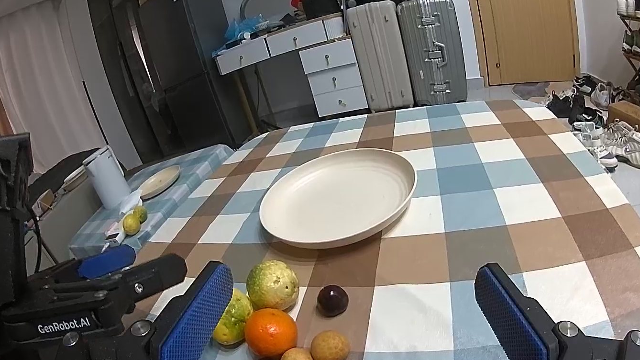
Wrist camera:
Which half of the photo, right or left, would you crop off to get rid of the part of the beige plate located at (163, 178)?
Left
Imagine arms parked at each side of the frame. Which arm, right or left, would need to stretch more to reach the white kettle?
Right
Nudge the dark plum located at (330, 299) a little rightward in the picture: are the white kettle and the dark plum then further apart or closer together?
Further apart
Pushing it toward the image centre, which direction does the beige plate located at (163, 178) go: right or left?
Right
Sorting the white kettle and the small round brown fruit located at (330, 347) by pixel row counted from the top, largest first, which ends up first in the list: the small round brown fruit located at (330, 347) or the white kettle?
The small round brown fruit
